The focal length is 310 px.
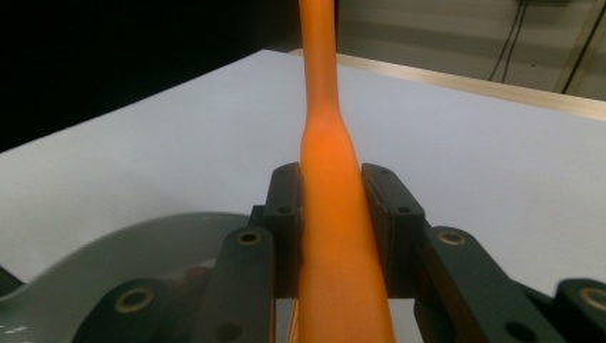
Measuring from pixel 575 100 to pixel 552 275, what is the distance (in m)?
0.310

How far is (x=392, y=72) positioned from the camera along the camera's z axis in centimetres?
49.1

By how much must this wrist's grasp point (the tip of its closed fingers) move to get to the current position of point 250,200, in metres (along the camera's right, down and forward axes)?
(-0.050, 0.017, 0.136)

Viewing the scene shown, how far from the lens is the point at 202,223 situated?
0.648 ft

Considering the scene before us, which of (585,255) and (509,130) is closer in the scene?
(585,255)

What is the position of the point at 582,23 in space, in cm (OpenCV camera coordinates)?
(94.7, -49.9, 104.8)

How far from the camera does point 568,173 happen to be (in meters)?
0.247

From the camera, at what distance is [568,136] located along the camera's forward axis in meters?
0.286

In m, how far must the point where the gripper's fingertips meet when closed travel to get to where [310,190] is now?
0.013

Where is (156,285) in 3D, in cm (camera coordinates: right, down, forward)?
(-2.9, 2.3, 6.1)

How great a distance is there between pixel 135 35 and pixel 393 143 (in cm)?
62.7

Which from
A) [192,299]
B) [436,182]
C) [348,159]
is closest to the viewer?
[192,299]

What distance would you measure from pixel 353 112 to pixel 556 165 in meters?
0.191

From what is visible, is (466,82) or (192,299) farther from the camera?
(466,82)

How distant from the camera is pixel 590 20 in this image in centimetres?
103.5

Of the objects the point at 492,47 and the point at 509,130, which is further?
the point at 492,47

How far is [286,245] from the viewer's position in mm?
79

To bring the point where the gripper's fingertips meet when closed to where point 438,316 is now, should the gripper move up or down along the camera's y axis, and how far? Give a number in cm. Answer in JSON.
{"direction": "down", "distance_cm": 2.5}

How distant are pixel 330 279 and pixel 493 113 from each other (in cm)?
33.2

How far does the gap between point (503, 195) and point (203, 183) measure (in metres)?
0.241

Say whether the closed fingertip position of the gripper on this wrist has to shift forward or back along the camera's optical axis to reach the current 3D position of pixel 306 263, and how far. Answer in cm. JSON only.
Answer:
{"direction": "back", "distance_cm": 3.2}

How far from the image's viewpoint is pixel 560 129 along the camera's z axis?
0.972 ft

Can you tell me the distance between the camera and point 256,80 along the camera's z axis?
0.447 meters

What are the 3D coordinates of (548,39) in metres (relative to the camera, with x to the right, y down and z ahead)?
(0.889, -0.476, 1.115)

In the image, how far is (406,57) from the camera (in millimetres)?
1431

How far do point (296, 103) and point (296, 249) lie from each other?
31.8 cm

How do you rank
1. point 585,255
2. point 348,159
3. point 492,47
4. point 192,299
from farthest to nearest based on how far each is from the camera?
point 492,47 → point 585,255 → point 348,159 → point 192,299
